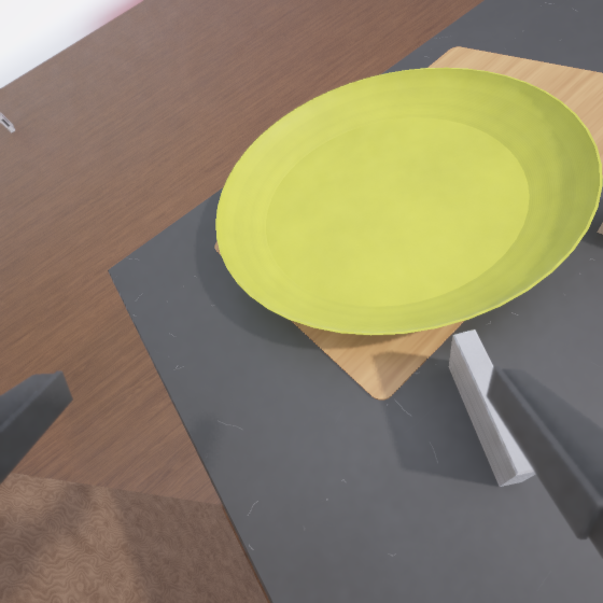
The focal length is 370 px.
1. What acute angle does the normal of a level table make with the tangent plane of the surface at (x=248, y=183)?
Approx. 53 degrees
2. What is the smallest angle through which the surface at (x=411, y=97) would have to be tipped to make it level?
Approx. 34 degrees
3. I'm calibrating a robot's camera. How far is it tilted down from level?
Approx. 54 degrees
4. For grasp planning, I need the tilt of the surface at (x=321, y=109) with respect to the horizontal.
Approx. 42 degrees
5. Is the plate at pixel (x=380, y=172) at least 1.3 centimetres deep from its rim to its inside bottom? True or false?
True
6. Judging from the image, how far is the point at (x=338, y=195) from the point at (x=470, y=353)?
Approx. 19.0 centimetres
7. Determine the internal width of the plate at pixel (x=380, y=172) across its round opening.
Approx. 27.6 centimetres
